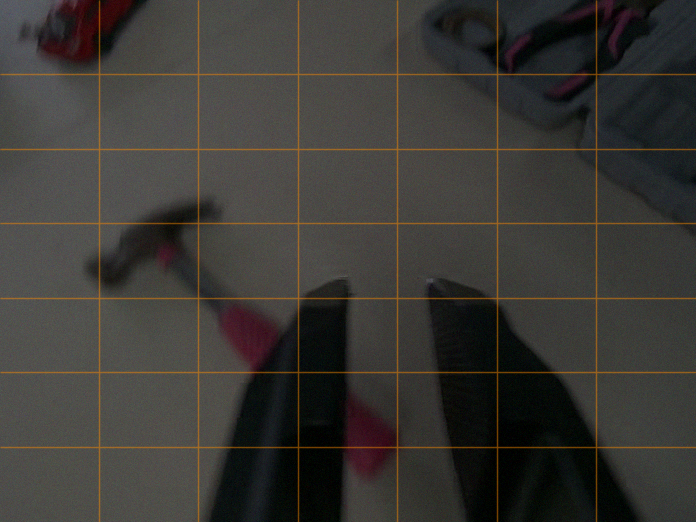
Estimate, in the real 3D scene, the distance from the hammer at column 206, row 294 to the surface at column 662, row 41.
around 32.3 centimetres
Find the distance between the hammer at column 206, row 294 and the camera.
around 21.4 centimetres
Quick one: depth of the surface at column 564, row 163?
around 24.8 centimetres
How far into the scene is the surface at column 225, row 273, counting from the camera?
around 22.8 centimetres
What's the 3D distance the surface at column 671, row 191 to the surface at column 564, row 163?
around 5.5 centimetres
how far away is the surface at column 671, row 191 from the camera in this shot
around 22.0 centimetres
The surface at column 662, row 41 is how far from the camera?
around 27.3 centimetres
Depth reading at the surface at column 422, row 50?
around 30.2 centimetres
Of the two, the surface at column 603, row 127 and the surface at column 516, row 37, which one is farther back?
the surface at column 516, row 37
